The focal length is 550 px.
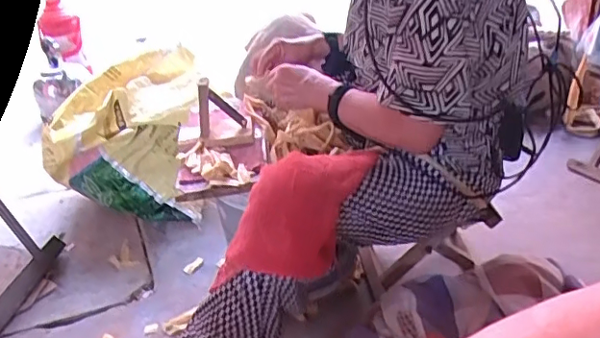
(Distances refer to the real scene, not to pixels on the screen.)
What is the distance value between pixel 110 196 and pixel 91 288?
0.782 ft

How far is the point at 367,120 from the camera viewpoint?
0.833 meters

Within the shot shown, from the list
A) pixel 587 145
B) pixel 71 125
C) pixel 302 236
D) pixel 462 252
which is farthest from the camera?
pixel 587 145

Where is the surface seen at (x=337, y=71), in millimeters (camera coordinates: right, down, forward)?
(74, -196, 1096)

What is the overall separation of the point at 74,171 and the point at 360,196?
0.793 meters

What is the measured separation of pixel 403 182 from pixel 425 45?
0.231 m

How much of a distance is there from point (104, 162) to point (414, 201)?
0.753m

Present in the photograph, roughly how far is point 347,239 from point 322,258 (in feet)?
0.413

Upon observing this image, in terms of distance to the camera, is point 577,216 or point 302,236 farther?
point 577,216

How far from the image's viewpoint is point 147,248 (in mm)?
1266

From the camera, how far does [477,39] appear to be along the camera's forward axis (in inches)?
31.08

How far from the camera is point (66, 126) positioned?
1.269 meters

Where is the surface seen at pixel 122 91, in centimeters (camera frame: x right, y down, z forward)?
(-42.0, -18.3, 129.1)

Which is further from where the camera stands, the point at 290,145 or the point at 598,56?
the point at 598,56

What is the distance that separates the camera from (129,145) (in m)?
1.264

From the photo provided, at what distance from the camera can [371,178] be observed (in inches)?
32.02

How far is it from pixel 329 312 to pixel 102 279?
0.507 metres

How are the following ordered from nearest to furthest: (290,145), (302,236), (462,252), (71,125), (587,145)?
(302,236) < (290,145) < (462,252) < (71,125) < (587,145)

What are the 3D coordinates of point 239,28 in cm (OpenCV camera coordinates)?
(-17.0, -39.8, 154.1)

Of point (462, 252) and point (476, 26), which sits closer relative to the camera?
point (476, 26)

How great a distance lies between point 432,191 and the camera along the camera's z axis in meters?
0.876

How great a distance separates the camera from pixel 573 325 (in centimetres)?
28.4

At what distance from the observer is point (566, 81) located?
103.2 centimetres
